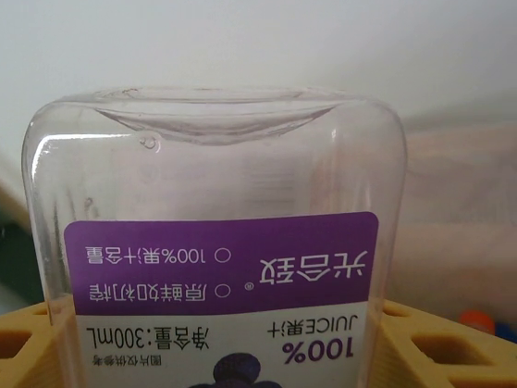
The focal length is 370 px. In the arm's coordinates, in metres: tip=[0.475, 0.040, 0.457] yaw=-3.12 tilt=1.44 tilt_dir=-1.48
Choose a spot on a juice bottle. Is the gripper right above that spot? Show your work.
Juice bottle: at (221, 239)
Where the gripper would land: (221, 311)
Error right in the image ≈ 0.018 m
Error up in the image ≈ -0.012 m (as if seen from straight overhead; perspective puts the point's pixel above the landing spot)
Image right, in the arm's axes = (cos(yaw), sin(yaw)) = (cos(-3.12), sin(-3.12)) = (-1.000, -0.022)
Image up, in the arm's axes = (-sin(yaw), cos(yaw)) = (0.022, -1.000)
Move = error right × image right + error up × image up = 0.018 × (-1.000, -0.022) + (-0.012) × (0.022, -1.000) = (-0.018, 0.012) m
Goal = tip + move = (0.475, 0.040) + (-0.018, 0.012) = (0.457, 0.052) m
Distance to move = √((-0.018)² + 0.012²) = 0.022 m
Lined up (within 0.02 m)? 0.022 ≥ 0.02, so no
